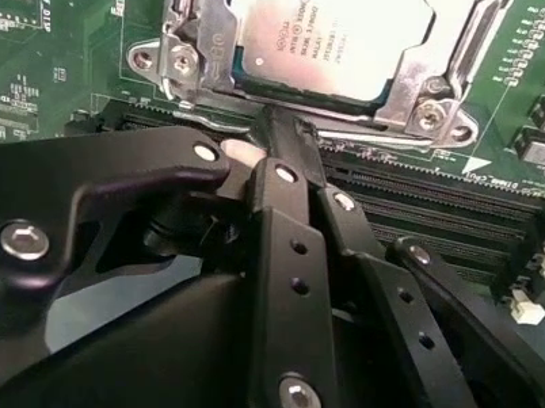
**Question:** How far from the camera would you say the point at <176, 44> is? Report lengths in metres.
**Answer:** About 0.142 m from the camera.

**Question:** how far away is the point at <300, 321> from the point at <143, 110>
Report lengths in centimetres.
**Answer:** 10.5 cm

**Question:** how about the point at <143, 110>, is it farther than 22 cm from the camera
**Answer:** No

